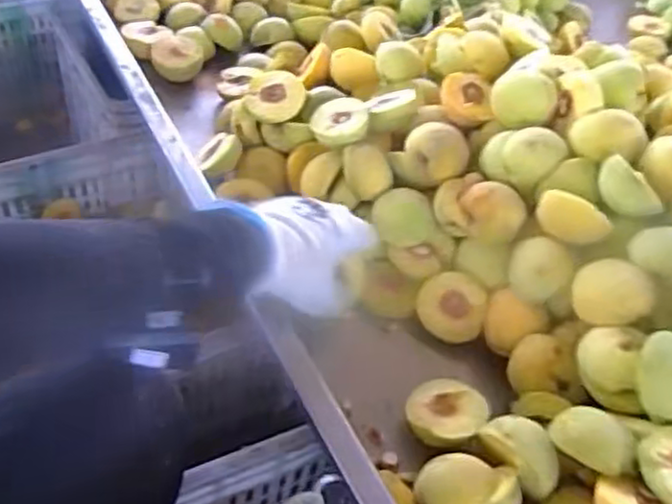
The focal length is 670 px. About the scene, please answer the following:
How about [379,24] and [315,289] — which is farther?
[379,24]

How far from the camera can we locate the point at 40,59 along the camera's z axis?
1256mm

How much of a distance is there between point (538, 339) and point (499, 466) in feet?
0.375

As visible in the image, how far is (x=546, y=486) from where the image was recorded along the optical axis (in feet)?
1.606

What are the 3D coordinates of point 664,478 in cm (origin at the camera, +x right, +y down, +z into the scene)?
(20.2, 13.8, 45.7)

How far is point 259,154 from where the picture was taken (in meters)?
0.688

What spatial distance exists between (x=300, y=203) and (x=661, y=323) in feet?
0.933

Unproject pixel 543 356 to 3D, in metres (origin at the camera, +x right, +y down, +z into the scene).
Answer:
(0.163, 0.081, 0.562)

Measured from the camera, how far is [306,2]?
3.047 ft

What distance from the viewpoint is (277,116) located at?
26.76 inches

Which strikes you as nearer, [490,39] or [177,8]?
[490,39]

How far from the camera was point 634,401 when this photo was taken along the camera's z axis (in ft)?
1.692

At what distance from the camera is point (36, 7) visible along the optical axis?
1152 millimetres

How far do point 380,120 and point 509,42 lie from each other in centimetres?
17.0

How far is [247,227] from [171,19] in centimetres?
50.9

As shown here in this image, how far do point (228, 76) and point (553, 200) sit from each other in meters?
0.414

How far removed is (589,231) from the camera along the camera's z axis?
57.0cm

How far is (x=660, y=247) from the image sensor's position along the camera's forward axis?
0.550 metres

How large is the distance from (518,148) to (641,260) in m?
0.136

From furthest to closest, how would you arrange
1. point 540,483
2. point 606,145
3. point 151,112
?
point 151,112 → point 606,145 → point 540,483

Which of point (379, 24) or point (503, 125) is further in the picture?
point (379, 24)

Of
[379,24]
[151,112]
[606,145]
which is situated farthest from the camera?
[379,24]

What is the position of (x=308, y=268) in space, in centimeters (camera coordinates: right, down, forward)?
(-2.2, 1.1, 51.6)
